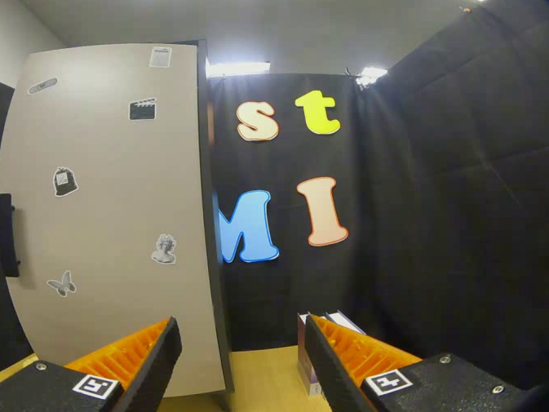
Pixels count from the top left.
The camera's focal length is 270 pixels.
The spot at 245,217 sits 92.6 cm from the camera.
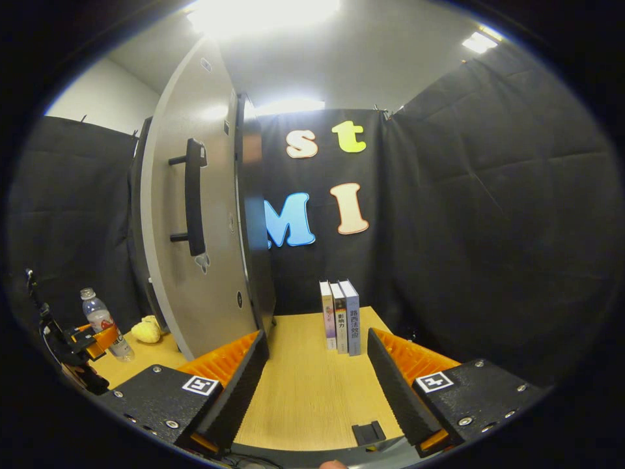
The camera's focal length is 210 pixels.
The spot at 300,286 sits 103.0 cm from the camera.
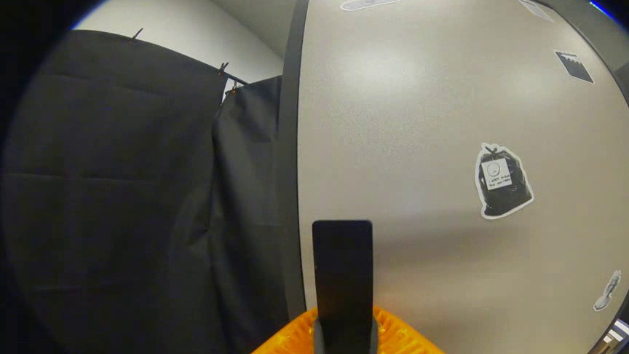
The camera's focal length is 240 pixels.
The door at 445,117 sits 13.1 cm from the camera.
